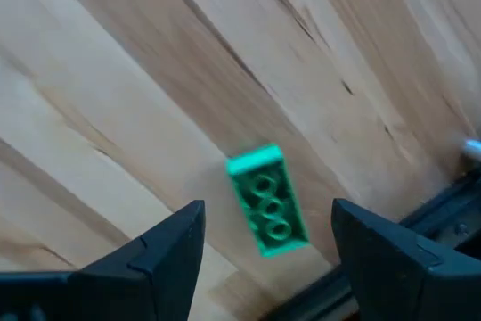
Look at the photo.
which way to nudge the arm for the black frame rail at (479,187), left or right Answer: The answer is right.
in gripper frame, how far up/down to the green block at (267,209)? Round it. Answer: The gripper should go 0.03 meters down.
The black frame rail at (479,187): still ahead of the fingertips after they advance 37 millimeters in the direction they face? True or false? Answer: true
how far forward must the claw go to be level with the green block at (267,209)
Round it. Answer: 0.06 meters forward.
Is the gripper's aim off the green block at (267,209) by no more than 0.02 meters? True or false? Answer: false
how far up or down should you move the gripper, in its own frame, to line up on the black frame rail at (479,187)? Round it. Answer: It's 0.03 meters down in the gripper's frame.
